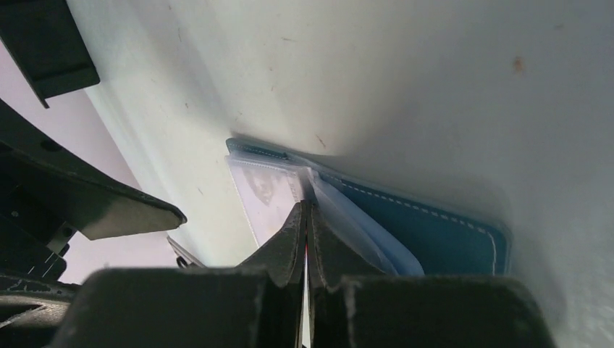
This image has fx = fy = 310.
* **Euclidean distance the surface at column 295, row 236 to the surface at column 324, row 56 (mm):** 61
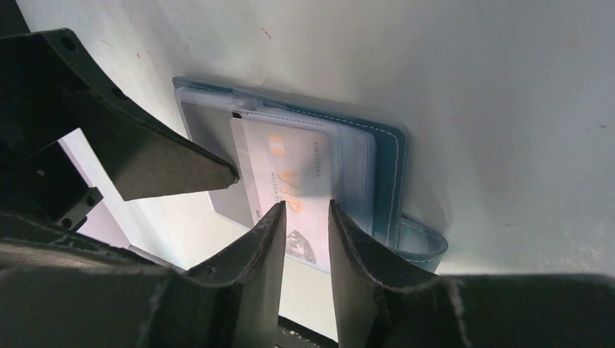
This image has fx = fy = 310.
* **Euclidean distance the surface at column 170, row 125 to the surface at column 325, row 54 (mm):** 175
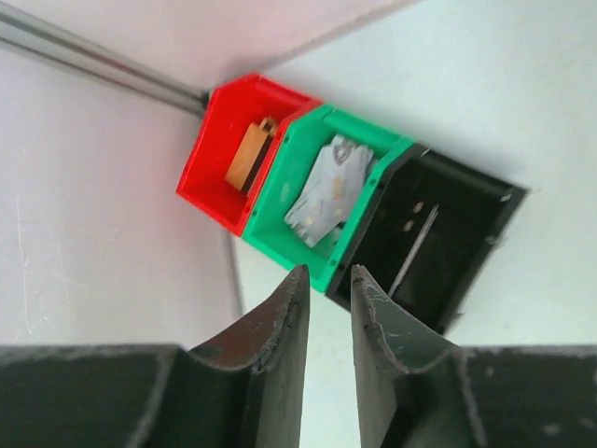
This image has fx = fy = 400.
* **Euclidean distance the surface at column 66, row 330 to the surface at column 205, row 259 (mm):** 207
